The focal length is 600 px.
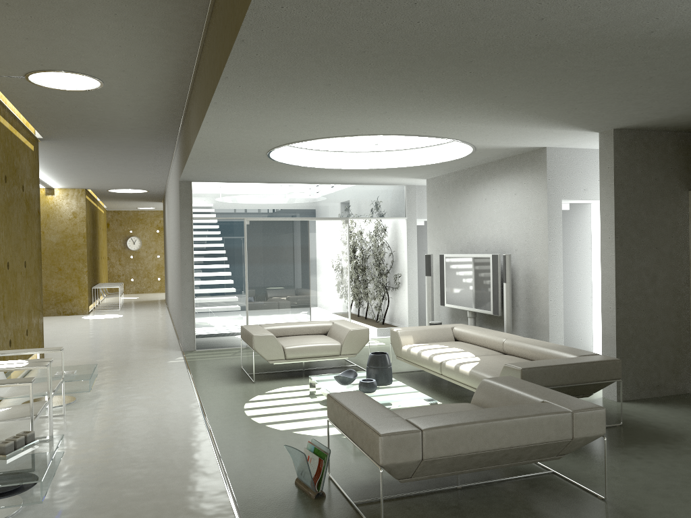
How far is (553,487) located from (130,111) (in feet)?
20.3

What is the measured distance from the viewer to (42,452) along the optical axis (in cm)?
381

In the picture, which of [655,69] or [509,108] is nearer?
[655,69]

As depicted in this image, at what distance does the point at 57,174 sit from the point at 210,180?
529cm

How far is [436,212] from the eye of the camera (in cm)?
956

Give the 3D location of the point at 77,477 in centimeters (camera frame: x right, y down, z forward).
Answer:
(-188, 153, 420)

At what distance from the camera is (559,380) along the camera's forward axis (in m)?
4.94

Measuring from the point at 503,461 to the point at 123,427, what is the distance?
346 cm

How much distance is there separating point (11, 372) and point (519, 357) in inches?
213

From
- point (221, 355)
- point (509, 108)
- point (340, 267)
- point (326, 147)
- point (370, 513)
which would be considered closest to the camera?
point (370, 513)

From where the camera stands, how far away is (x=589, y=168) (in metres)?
7.07

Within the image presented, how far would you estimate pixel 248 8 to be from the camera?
2.81m

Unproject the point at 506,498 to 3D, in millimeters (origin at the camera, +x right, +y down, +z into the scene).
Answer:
(994, 1482, 3697)

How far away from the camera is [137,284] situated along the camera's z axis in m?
23.5

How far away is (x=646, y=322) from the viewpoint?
6.04 metres

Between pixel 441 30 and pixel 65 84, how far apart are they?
468cm

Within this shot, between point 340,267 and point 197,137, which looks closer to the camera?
point 197,137

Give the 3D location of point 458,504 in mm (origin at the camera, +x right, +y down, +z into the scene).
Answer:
(686, 1488, 3631)

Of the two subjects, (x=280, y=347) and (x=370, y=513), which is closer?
(x=370, y=513)

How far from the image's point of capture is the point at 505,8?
287 centimetres

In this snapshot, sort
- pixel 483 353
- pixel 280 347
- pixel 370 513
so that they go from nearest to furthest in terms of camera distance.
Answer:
pixel 370 513 → pixel 483 353 → pixel 280 347

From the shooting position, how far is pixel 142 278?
77.4 feet

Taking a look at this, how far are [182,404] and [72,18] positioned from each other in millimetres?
3727
